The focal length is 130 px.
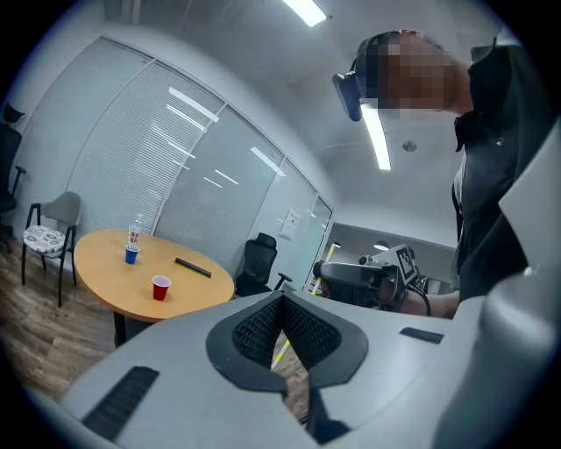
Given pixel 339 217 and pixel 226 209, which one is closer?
pixel 226 209

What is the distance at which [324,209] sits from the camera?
304.9cm

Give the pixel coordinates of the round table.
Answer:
(106, 276)

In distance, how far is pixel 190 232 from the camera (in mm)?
1282

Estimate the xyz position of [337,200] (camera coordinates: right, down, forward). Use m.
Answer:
(1.513, -0.684, 3.353)

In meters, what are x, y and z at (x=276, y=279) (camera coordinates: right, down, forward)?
(-0.073, 0.997, 2.364)

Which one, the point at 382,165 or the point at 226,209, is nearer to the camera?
the point at 226,209

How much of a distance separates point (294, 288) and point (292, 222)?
1551 millimetres

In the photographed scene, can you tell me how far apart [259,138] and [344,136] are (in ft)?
5.119

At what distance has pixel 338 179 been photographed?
3172 millimetres

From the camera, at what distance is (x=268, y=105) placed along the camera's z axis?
1561 mm

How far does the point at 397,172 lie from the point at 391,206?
0.789m

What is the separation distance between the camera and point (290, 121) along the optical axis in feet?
6.164

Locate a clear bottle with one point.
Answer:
[135,232]

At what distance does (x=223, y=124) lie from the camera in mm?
1246

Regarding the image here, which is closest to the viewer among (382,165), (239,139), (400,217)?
(239,139)

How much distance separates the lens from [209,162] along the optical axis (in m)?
1.265

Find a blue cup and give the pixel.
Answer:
(131,254)

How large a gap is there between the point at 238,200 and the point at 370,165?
8.900 ft

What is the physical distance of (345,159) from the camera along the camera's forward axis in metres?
2.535
